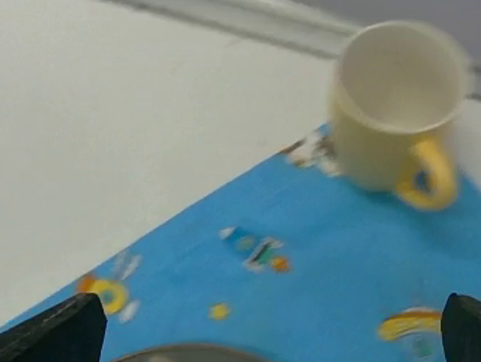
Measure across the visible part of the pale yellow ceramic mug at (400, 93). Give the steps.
Actual size ~ 10.8 cm
Opposite edges: (387, 189), (410, 22)
Size in pixels = sqrt((410 - 387)**2 + (189 - 22)**2) = 169 px
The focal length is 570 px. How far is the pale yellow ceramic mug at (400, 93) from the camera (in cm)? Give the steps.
Distance from the camera = focal length * actual size / size in pixels = 570 * 10.8 / 169 = 36.4 cm
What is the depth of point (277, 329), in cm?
37.3
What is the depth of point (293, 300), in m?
0.380
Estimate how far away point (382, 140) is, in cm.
33.1
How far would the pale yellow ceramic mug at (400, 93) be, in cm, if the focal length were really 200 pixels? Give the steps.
Distance from the camera = focal length * actual size / size in pixels = 200 * 10.8 / 169 = 12.8 cm
